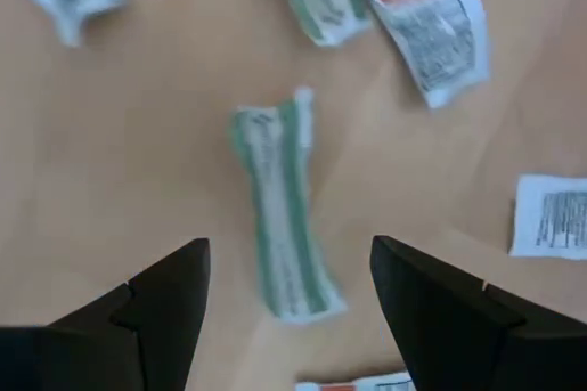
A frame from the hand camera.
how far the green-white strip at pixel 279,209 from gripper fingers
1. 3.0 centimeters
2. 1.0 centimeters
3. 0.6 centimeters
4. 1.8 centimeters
1
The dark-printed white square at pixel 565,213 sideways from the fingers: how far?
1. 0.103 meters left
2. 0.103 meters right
2
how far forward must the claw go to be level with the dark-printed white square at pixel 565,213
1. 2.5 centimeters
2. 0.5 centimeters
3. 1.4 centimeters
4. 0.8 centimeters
1
